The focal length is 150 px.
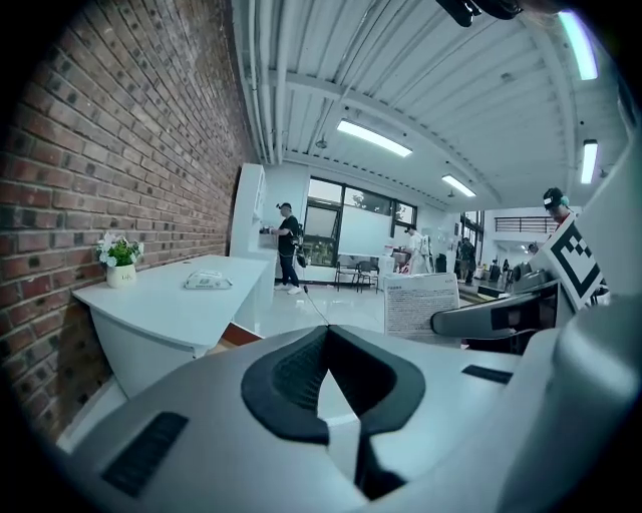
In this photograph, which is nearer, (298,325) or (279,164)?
(298,325)

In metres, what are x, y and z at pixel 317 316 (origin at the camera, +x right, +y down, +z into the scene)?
(-0.074, 0.812, 1.921)

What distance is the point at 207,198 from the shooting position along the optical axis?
1.07 m

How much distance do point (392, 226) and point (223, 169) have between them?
4071 millimetres

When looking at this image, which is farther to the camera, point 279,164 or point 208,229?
point 279,164

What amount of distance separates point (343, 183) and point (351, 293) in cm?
259.5

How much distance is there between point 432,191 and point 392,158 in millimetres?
1977

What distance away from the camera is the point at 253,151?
80.58 inches

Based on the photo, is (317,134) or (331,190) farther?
(331,190)

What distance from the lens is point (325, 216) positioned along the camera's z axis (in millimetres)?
3536

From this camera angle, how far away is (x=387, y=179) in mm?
3551

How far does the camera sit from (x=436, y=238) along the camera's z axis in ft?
12.75

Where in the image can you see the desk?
[170, 300]

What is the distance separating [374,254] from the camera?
153.67 inches

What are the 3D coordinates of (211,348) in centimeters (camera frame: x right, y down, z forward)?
(-23.3, 19.5, 24.4)

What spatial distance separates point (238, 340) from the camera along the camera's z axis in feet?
1.81

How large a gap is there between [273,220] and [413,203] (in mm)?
3926

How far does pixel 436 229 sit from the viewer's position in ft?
12.74
